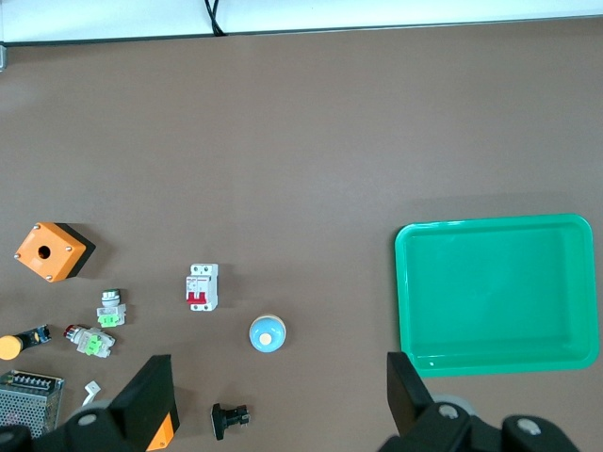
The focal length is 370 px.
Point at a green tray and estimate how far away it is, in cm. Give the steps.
Pixel: (497, 296)
Edges: (492, 219), (501, 372)
Size in the image = sqrt((501 - 492)^2 + (372 - 219)^2) = 153 px
Physical size: about 26.3 cm
Depth = focal length * physical size / size in the image = 370 * 26.3 / 153 = 63.6 cm
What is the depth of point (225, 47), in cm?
65.4
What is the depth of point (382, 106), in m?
0.646
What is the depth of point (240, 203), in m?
0.654
